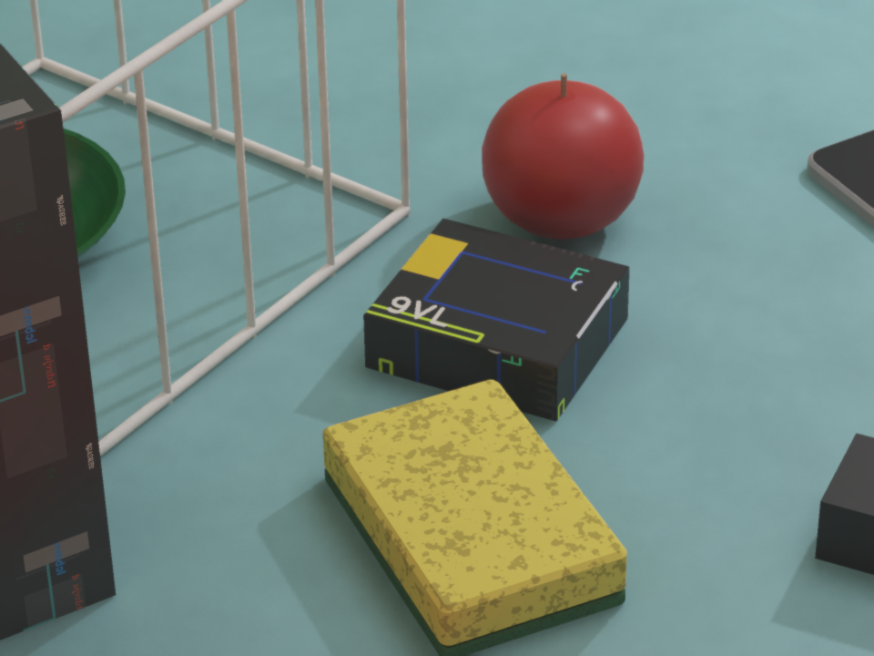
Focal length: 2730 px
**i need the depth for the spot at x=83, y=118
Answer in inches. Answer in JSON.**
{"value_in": 48.9}

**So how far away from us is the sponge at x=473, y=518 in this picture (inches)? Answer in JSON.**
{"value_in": 38.6}

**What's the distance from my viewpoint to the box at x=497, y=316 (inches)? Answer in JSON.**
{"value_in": 42.2}

